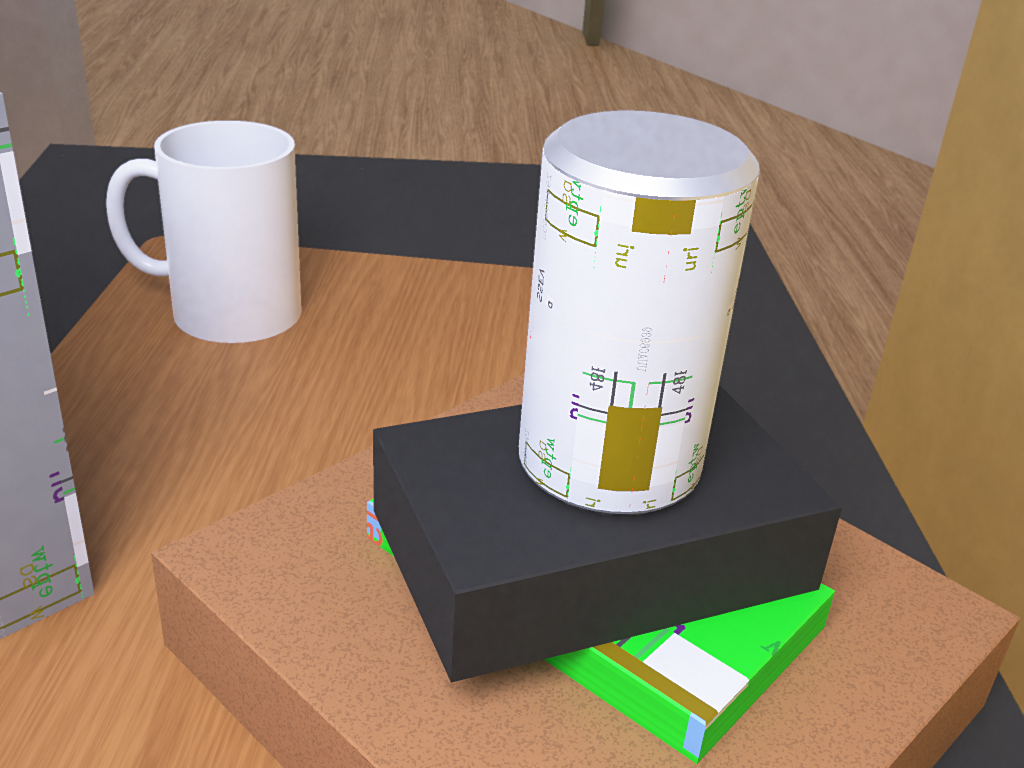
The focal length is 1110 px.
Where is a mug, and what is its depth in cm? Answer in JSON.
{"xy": [222, 228], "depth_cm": 63.6}
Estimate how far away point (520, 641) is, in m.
0.365
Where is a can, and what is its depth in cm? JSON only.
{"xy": [631, 306], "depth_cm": 33.2}
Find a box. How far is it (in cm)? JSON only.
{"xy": [577, 566], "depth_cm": 35.7}
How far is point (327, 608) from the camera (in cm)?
41.8
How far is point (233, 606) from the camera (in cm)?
41.5
